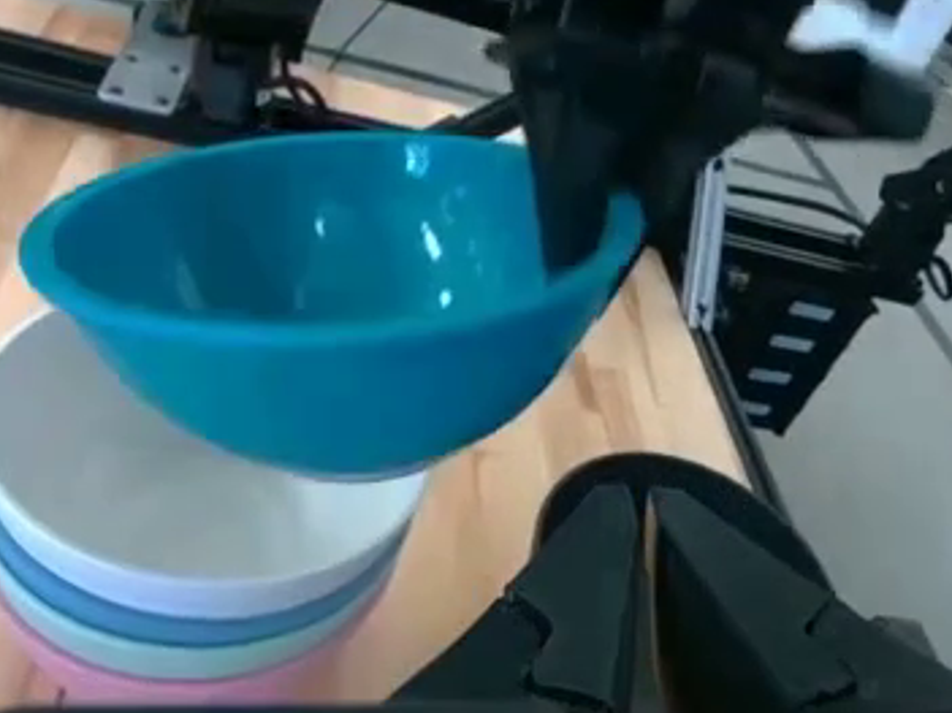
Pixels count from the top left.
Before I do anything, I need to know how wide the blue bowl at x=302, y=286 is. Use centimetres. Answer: Somewhere near 11.8 centimetres.
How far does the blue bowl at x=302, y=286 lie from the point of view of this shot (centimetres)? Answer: It's roughly 27.2 centimetres from the lens.
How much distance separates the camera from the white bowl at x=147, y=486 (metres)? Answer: The camera is 0.299 metres from the white bowl at x=147, y=486.
